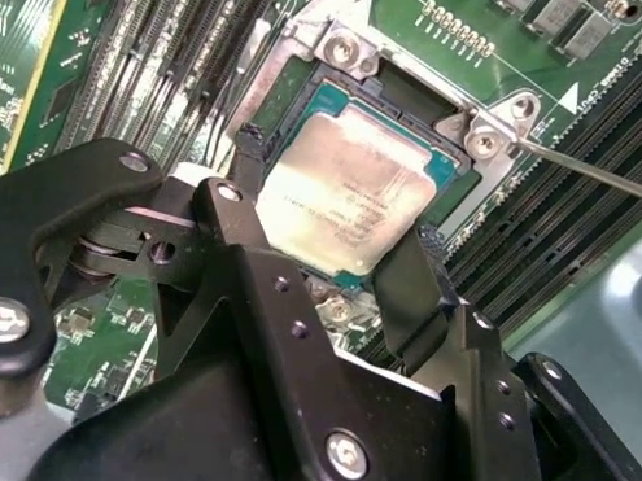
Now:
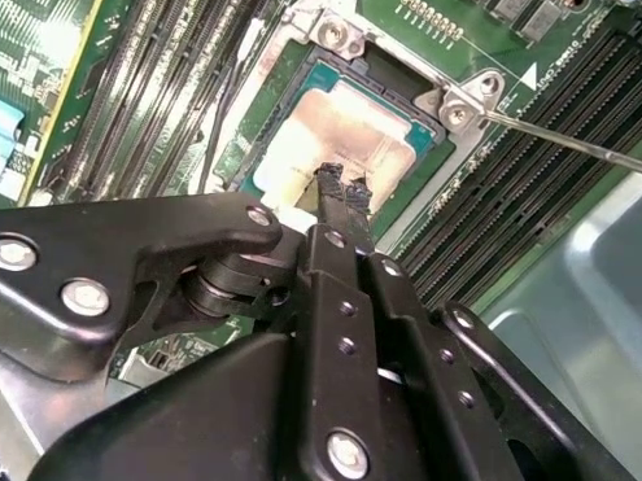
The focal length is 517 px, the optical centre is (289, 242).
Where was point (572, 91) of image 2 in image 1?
[619, 116]
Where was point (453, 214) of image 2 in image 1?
[476, 252]
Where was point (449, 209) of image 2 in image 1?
[472, 246]
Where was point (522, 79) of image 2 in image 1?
[560, 102]
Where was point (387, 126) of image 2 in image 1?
[403, 155]
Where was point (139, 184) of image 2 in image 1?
hidden
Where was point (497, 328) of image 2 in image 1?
hidden
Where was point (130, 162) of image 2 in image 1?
hidden
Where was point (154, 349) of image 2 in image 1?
hidden
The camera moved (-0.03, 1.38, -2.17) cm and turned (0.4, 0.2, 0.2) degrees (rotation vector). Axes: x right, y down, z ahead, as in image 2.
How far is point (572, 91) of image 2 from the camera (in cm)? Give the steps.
Same point in image 1: (619, 116)
Lens distortion: small
Without the rotation = (619, 116) rotated by (-0.4, -0.2, -0.2) degrees = (615, 119)
Parallax in x = 615 - 572 = 43 px
Pixels from centre = 615 - 289 = 326 px
Depth = (focal length * move right - pixels from centre * move ahead) / parallax = (517 * (-0.03) - 326 * (-2.17)) / 43 = (-15.51 - (-707.42)) / 43 = 691.91 / 43 = 16.1 cm
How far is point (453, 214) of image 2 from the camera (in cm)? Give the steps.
Same point in image 1: (476, 252)
Lens distortion: small
Without the rotation = (476, 252) rotated by (-0.4, -0.2, -0.2) degrees = (474, 255)
Parallax in y = 255 - 214 = 41 px
Pixels from centre = 255 - 242 = 13 px
Depth = (focal length * move down - pixels from centre * move ahead) / parallax = (517 * 1.38 - 13 * (-2.17)) / 41 = (713.46 - (-28.21)) / 41 = 741.67 / 41 = 18.1 cm
